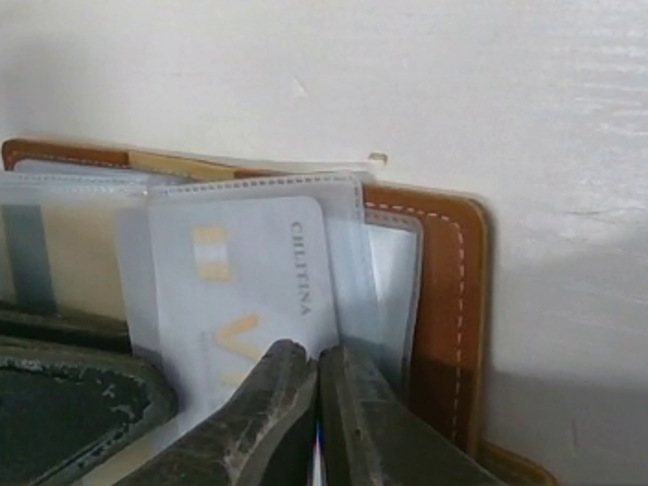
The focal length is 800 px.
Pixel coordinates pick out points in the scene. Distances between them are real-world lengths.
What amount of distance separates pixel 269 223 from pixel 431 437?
69mm

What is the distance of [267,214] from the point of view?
0.155m

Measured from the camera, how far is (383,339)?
146 millimetres

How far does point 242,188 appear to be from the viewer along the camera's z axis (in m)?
0.159

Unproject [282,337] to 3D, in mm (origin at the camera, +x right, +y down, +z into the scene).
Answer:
(-8, 19, 158)

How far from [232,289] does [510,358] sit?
2.38 inches

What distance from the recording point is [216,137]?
173 millimetres

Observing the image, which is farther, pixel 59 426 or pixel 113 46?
pixel 113 46

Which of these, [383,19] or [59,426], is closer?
[383,19]

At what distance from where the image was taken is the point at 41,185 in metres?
0.206

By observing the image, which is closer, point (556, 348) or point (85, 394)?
point (556, 348)

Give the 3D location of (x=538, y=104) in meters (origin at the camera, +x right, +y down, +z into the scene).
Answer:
(0.032, -0.020, 0.117)

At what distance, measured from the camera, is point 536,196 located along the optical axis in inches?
4.75

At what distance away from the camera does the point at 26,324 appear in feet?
0.621

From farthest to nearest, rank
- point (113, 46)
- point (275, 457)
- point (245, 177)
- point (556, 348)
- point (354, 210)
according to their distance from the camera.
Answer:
1. point (113, 46)
2. point (245, 177)
3. point (354, 210)
4. point (556, 348)
5. point (275, 457)

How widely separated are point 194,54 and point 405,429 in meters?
0.105

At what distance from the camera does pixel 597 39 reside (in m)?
0.109

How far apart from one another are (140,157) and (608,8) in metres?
0.120

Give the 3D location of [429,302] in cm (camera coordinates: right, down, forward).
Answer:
(1.8, 1.0, 13.8)

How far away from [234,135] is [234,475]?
9.8 centimetres

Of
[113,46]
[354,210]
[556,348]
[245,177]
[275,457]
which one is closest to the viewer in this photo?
[275,457]

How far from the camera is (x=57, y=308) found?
0.690 ft

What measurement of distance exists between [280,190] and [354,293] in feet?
0.082
